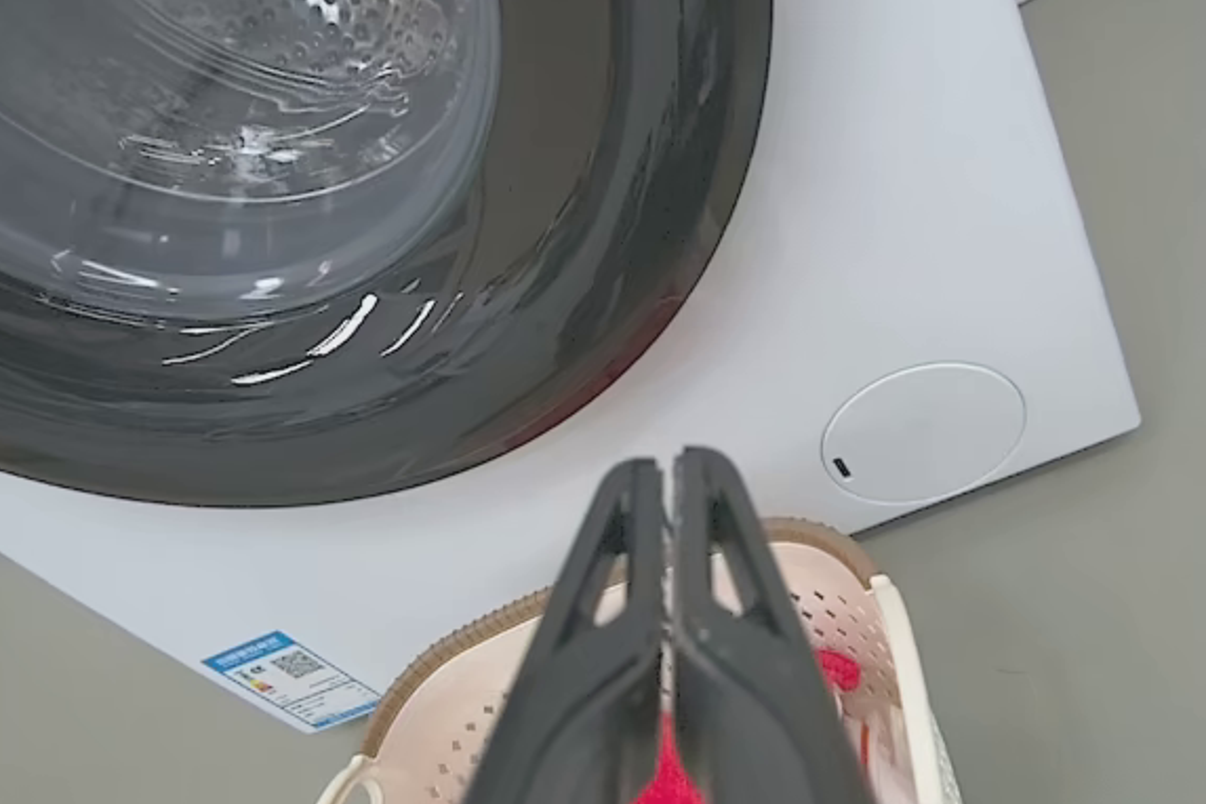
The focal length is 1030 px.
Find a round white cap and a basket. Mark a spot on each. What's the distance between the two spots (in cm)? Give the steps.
Round white cap: pixel (922, 430), depth ≈ 58.5 cm
Basket: pixel (421, 754), depth ≈ 56.6 cm
Offset across the image ≈ 33.1 cm
Depth offset = 58.5 - 56.6 = 1.9 cm
Distance = sqrt(offset across the image^2 + depth offset^2) = sqrt(33.1^2 + 1.9^2) = 33.2 cm
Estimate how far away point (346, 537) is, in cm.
61.0
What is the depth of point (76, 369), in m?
0.493
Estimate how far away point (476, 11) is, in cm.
40.3
